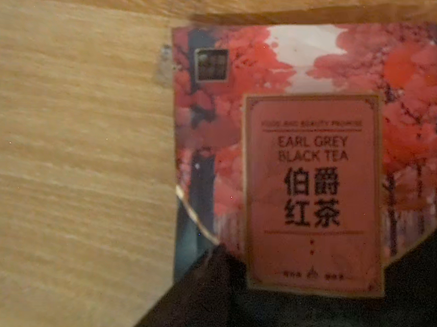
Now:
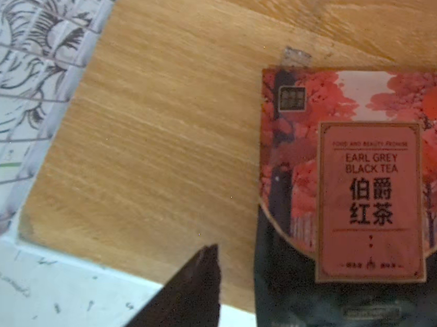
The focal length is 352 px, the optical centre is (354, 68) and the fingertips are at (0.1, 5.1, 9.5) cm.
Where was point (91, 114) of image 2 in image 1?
out of view
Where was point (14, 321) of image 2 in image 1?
out of view
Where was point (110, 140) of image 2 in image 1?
out of view
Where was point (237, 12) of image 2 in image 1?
[97, 15]
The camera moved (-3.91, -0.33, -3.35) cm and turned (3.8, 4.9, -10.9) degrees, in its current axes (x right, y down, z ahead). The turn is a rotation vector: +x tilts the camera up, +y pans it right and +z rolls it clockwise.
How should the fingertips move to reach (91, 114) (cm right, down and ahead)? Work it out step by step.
Match in image 1: out of view, so can't triangulate
Estimated depth ≈ 12.3 cm
Right of the camera = (x - centre x) × depth / focal length = (91 - 354) × 12.3 / 352 = -9.2 cm
Down from the camera = (y - centre y) × depth / focal length = (114 - 68) × 12.3 / 352 = 1.6 cm
From the fingertips = (right, down, depth) - fingertips = (-9.2, 1.6, 12.3) - (0.1, 5.1, 9.5) = (-9.3, -3.5, 2.8) cm
If I closed now, would that point be between the fingertips? no
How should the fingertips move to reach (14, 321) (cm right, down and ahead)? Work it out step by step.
Match in image 1: out of view, so can't triangulate
Estimated depth ≈ 12.4 cm
Right of the camera ≈ -12.0 cm
Down from the camera ≈ 8.3 cm
From the fingertips = (right, down, depth) - fingertips = (-12.0, 8.3, 12.4) - (0.1, 5.1, 9.5) = (-12.1, 3.2, 2.9) cm
If I closed now, would that point be between the fingertips? no
